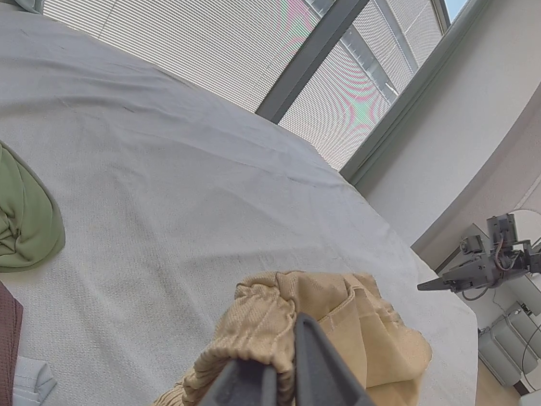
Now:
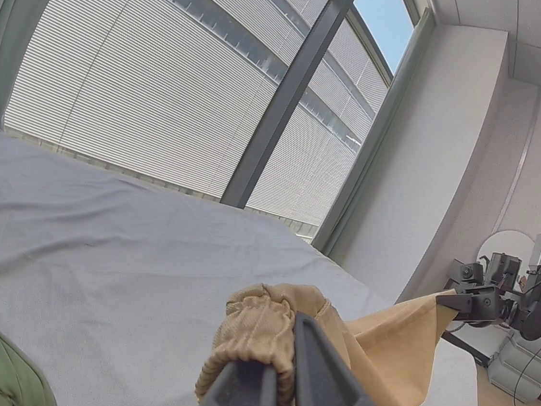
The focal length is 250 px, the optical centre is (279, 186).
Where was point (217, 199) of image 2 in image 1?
[251, 112]
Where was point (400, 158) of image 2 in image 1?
[440, 110]
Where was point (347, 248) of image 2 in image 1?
[369, 190]
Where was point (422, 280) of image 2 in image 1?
[435, 239]
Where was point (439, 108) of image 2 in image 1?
[490, 69]
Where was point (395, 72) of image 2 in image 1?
[453, 20]
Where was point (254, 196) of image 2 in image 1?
[288, 116]
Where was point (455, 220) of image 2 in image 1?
[480, 188]
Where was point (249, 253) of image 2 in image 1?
[282, 159]
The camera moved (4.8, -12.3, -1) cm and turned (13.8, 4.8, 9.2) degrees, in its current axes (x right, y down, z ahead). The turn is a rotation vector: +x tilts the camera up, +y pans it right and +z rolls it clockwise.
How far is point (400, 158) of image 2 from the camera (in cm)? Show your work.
In image 1: (440, 110)
Lens distortion: too large to triangulate
Depth ≈ 211.4 cm
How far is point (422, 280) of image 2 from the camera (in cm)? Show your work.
In image 1: (435, 239)
Lens distortion: too large to triangulate
Depth ≈ 222.5 cm
